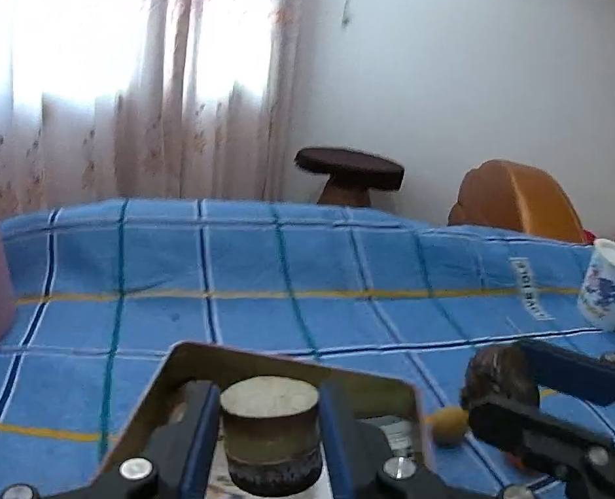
Operator: Along the viewing direction, how far away is the small yellow-green fruit at pixel (449,424) in centimetres? No need to be exact.
Robot: 23
Operator: Which lies at the greater depth: the white printed mug at pixel (611,293) or the small bowl at pixel (271,433)?
Robot: white printed mug
Operator: Please determine how far apart the white printed mug at pixel (611,293) and the dark stool at pixel (349,171) are. In centimetres, please. No need to be exact.
Robot: 172
Operator: Estimate the distance between the camera and the point at (530,27). In centimetres, please. No need to be exact.
Robot: 197
Operator: please estimate depth for the dark stool at pixel (349,171)
In centimetres, please. No need to be exact.
Robot: 205
Operator: Roughly how far is the small bowl at pixel (271,433) from the small yellow-green fruit at pixel (449,424) in the actual scene in centimetres? No need to be exact.
Robot: 17
Operator: For the log: distance between the point at (299,235) and the blue checked tablecloth at pixel (280,264) in centimetres? No need to be exact.
Robot: 4
